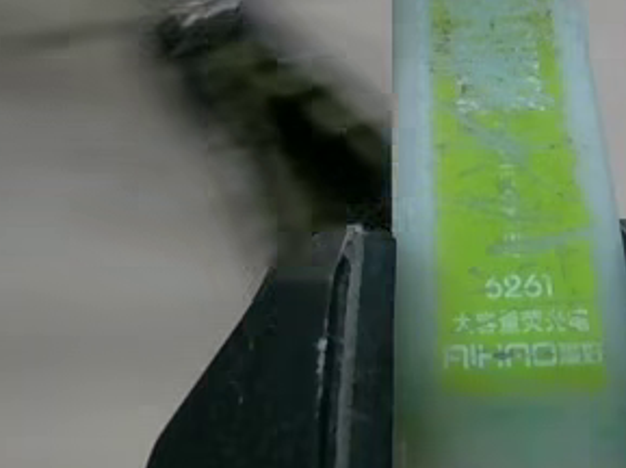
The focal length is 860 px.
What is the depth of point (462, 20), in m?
0.11
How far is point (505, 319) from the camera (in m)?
0.08
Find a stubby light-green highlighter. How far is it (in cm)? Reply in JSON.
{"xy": [525, 406], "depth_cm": 7.7}
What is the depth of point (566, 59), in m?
0.10
